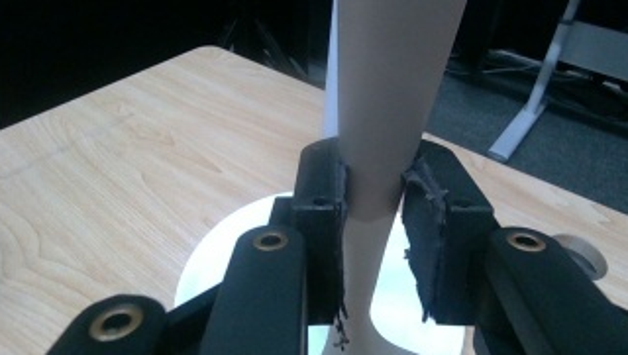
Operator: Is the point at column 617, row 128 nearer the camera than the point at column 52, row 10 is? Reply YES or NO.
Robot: NO
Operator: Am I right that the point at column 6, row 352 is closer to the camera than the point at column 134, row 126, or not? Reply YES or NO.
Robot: YES
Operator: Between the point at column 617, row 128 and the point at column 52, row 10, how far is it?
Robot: 195 cm
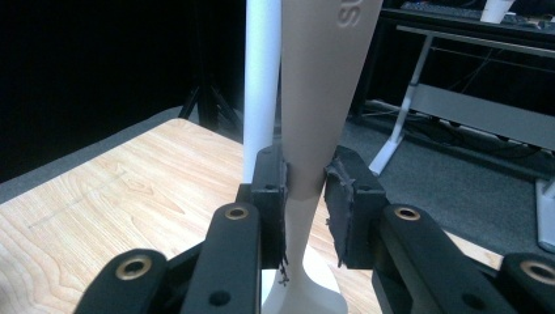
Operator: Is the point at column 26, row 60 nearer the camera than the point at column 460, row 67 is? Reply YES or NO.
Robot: YES
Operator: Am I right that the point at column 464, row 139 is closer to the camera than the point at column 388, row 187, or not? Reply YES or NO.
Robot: NO
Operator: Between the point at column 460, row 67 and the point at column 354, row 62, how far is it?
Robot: 182 cm
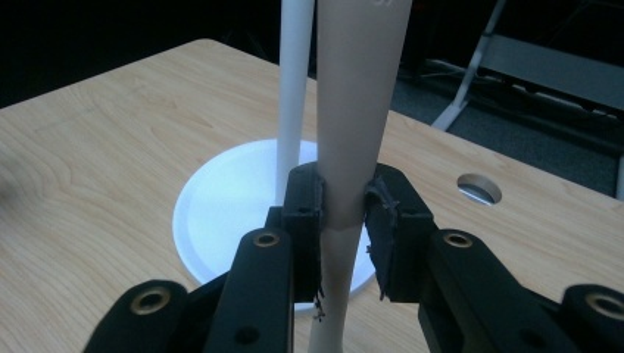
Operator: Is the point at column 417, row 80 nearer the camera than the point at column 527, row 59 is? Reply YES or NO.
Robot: NO
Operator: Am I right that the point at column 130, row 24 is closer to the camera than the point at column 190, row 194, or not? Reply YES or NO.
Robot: NO
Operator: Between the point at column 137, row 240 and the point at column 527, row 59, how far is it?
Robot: 161 cm
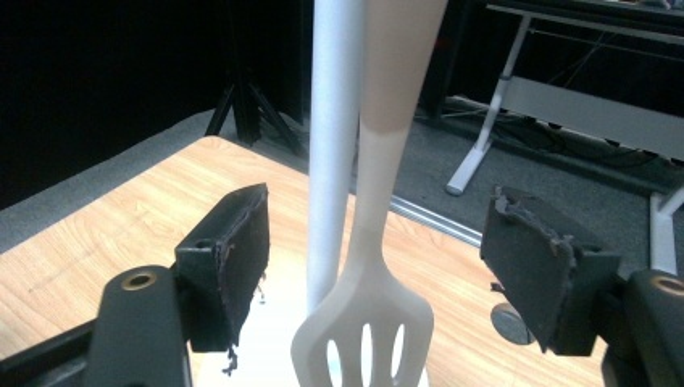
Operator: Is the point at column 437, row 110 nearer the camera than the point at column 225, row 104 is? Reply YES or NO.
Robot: NO
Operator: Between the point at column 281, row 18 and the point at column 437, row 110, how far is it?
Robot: 94 cm
